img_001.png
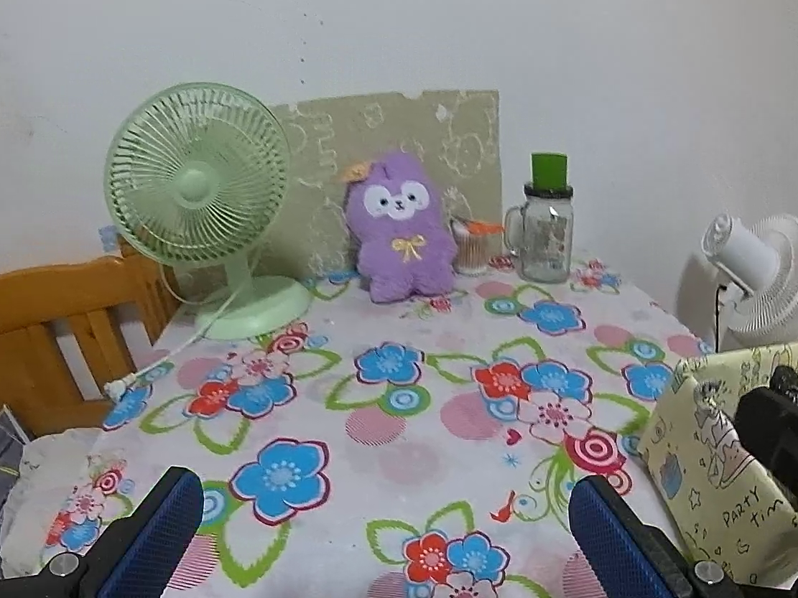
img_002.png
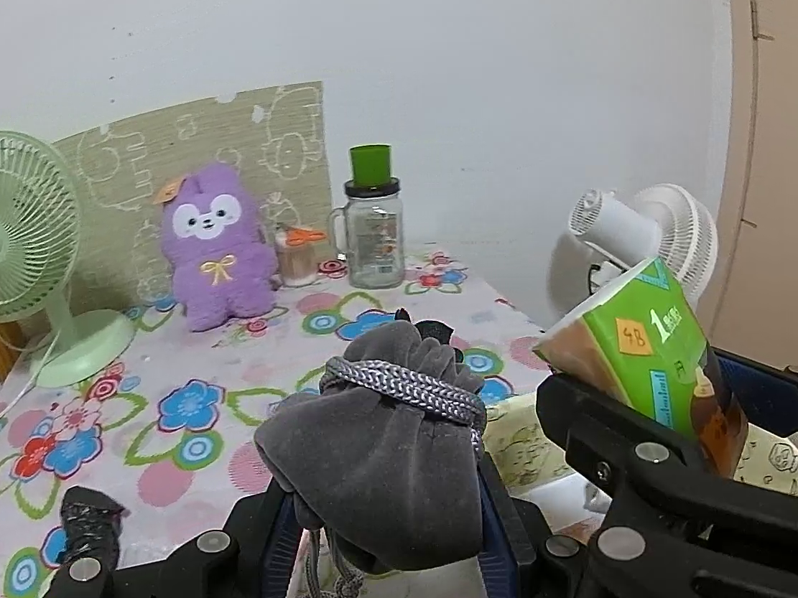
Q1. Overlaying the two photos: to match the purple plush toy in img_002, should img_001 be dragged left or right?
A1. left

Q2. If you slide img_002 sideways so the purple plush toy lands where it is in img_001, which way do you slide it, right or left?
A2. right

